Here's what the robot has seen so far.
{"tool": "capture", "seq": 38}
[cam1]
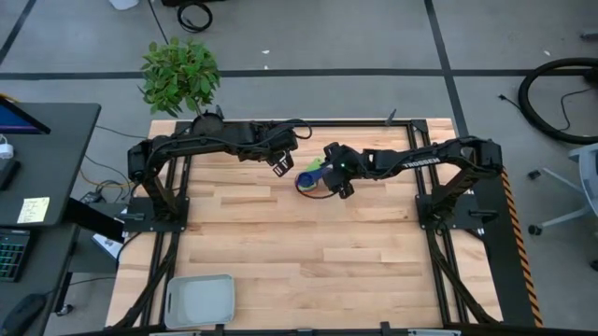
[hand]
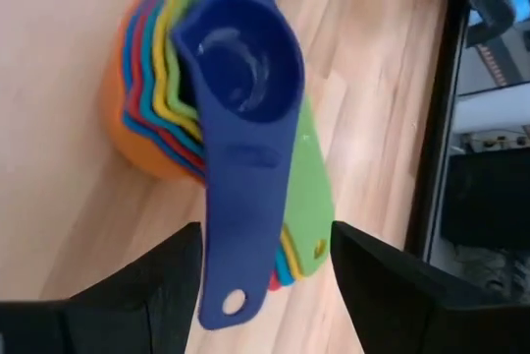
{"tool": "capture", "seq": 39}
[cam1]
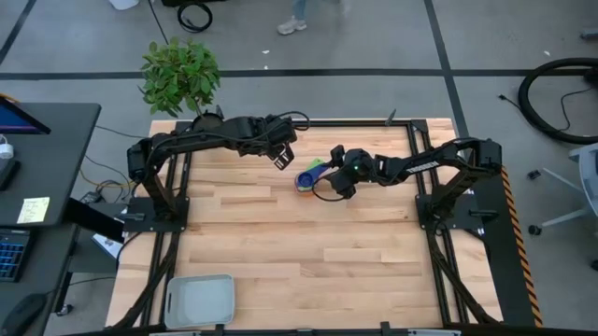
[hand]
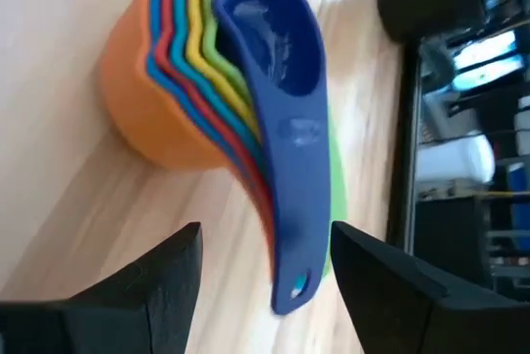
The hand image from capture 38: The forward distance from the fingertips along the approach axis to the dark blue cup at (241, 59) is 2 inches.
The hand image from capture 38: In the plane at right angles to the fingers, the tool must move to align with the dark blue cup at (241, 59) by 0 inches left and 2 inches up.
